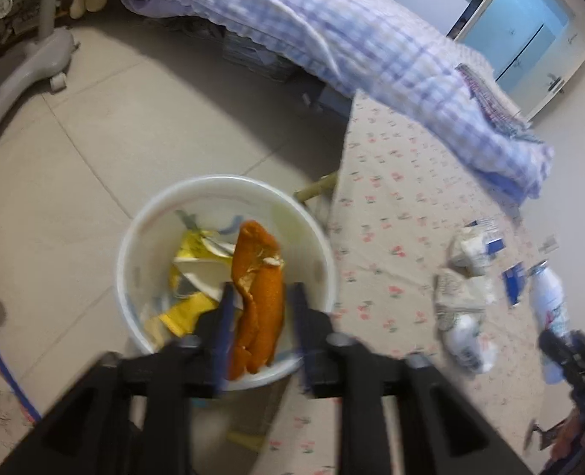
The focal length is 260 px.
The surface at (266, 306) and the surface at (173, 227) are 190 mm apart.
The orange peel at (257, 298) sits 108 mm from the camera.
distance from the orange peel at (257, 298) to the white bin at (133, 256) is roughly 142 mm
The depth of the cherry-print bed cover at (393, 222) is 283 mm.
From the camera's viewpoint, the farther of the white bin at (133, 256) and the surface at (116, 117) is the surface at (116, 117).
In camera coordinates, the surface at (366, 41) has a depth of 411 mm.
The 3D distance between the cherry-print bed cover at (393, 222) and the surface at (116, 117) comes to 702 mm.
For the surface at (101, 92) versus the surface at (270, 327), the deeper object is the surface at (101, 92).
